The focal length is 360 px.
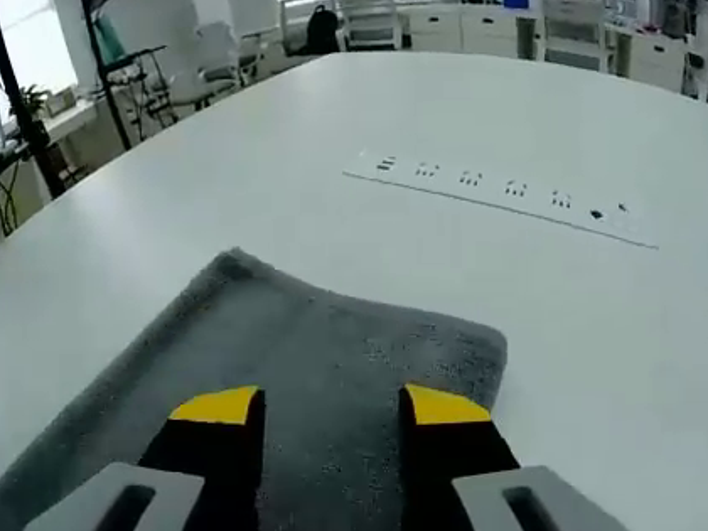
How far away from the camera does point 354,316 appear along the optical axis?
176mm

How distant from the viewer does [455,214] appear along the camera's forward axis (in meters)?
0.265

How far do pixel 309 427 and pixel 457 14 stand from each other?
2.626 metres

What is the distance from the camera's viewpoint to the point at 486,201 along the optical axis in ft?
0.891

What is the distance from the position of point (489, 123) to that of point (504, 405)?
0.343m

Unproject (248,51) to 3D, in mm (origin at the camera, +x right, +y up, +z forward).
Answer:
(-1033, 2154, 3020)

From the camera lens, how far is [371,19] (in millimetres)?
2216

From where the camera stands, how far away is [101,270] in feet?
0.887

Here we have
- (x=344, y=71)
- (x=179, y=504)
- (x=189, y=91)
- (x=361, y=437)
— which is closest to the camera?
(x=179, y=504)

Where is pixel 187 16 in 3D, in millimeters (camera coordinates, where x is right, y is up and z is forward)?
(-2142, 3274, 3479)

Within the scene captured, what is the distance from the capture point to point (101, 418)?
0.140 meters

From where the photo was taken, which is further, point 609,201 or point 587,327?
point 609,201

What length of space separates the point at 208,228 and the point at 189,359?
156mm

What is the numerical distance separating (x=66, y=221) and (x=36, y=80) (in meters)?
4.266

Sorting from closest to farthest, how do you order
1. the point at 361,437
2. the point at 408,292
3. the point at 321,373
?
the point at 361,437 → the point at 321,373 → the point at 408,292

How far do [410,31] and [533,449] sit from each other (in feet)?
9.040

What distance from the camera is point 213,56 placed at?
2.733 meters

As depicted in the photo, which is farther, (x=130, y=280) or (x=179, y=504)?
(x=130, y=280)

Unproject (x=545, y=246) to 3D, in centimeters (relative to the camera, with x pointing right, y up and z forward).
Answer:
(13.4, 1.0, 22.4)

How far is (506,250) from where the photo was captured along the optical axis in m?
0.228

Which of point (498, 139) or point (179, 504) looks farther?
point (498, 139)

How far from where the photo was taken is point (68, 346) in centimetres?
20.5

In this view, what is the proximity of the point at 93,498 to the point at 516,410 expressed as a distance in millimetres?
166
